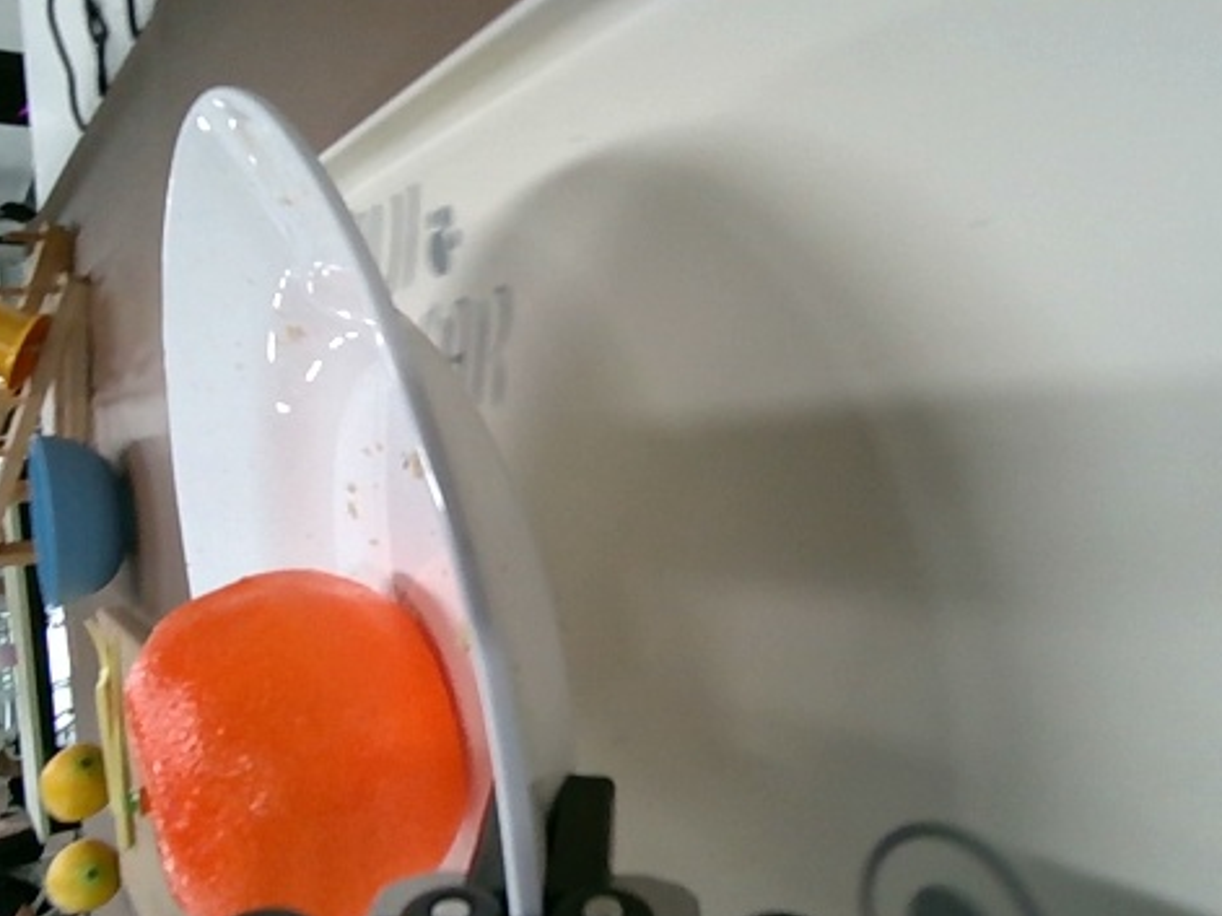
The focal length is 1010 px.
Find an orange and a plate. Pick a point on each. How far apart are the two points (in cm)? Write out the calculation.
Orange: at (291, 709), depth ~ 17.7 cm
Plate: at (333, 442), depth ~ 23.8 cm
Gap in the image plane ~ 5.0 cm
Depth gap = 23.8 - 17.7 = 6.1 cm
Distance = sqrt(gap in the image plane**2 + depth gap**2) = sqrt(5.0**2 + 6.1**2) = 7.9 cm
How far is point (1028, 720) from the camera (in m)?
0.132
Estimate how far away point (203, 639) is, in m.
0.185
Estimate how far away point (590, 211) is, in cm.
20.7
